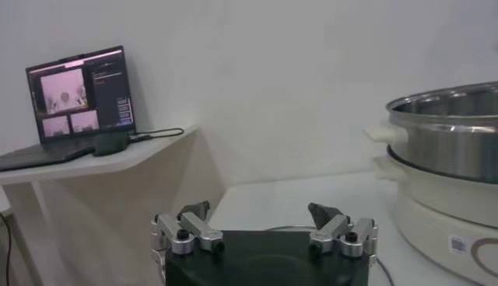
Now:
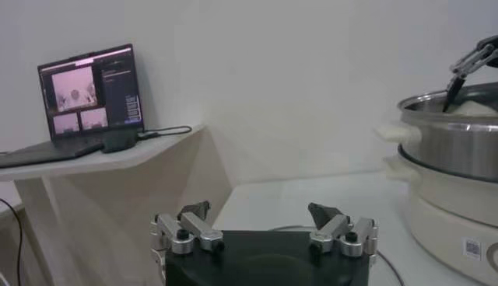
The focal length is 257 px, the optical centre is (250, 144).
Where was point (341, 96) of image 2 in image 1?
[332, 97]
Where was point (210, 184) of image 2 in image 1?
[203, 186]
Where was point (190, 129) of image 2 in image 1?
[182, 131]
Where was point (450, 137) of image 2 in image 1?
[436, 137]
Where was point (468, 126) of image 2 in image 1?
[453, 127]
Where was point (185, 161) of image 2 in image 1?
[178, 163]
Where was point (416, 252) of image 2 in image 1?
[405, 250]
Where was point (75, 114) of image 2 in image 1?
[65, 117]
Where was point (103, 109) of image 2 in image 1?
[94, 111]
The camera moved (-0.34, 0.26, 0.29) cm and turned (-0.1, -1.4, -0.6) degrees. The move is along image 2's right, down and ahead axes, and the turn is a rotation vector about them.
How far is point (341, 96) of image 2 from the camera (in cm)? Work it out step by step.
Match in image 1: (332, 97)
Lens distortion: small
Corrected for the turn = (332, 97) rotated by (0.1, 1.4, 0.6) degrees = (339, 97)
Shift in x = 339 − 341 = -2 px, too small to triangulate
Estimated depth ≈ 67.9 cm
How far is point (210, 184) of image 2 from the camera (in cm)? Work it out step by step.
Match in image 1: (203, 186)
Lens distortion: small
Corrected for the turn = (203, 186) rotated by (0.1, 1.4, 0.6) degrees = (209, 185)
Shift in x = 209 − 210 = -1 px, too small to triangulate
Estimated depth ≈ 81.3 cm
